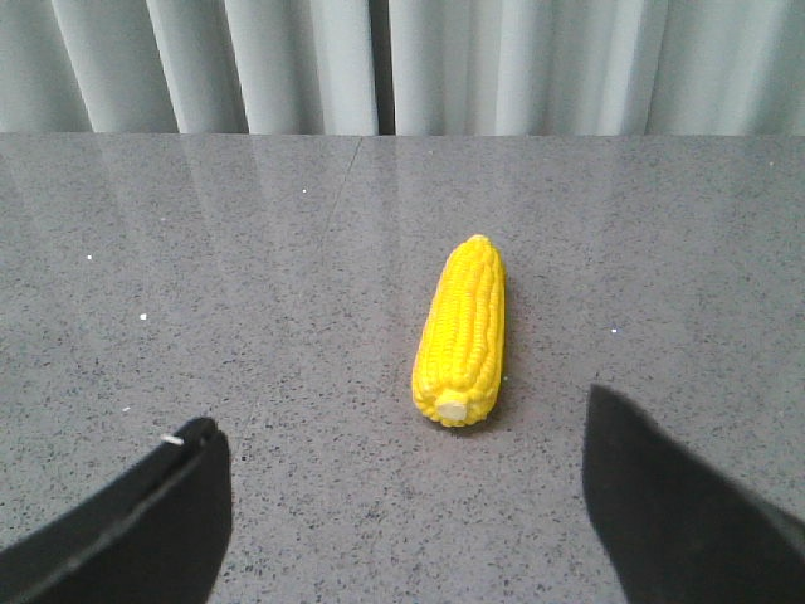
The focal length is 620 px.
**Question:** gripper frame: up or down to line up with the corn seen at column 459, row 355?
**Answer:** Down

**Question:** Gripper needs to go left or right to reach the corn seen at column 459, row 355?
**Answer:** Right

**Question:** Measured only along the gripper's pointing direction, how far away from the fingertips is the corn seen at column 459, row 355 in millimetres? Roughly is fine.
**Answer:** About 210 millimeters

